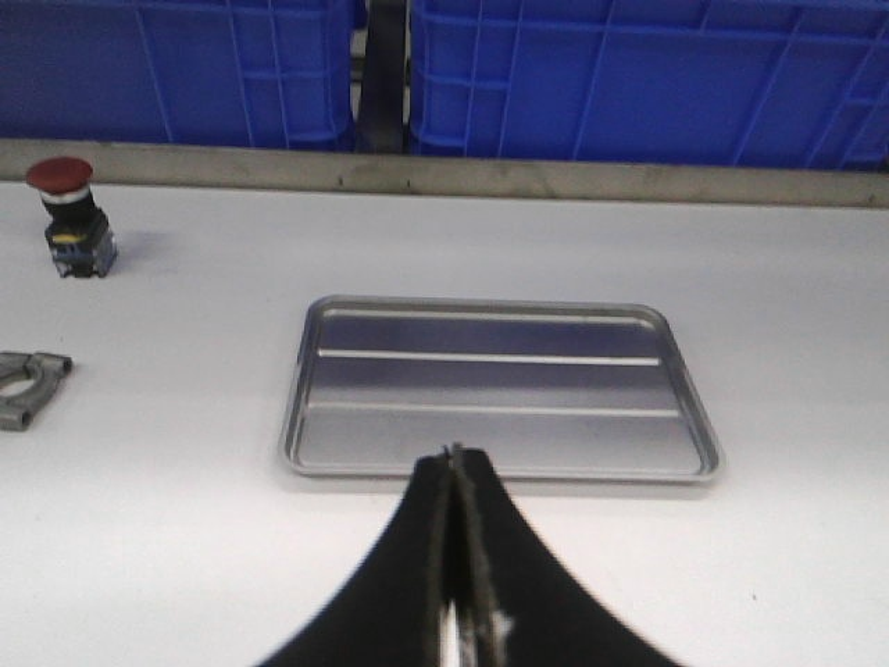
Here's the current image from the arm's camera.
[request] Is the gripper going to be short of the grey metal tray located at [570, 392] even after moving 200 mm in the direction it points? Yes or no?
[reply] Yes
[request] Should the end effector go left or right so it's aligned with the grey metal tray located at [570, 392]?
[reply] My answer: right.
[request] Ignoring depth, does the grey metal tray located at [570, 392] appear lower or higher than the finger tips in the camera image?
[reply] The grey metal tray located at [570, 392] is higher in the camera image.
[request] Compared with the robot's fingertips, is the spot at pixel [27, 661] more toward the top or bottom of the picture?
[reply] The spot at pixel [27, 661] is closer to the bottom edge than the robot's fingertips.
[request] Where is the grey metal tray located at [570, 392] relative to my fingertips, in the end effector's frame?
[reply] It's 74 mm right, 110 mm down and 259 mm forward.
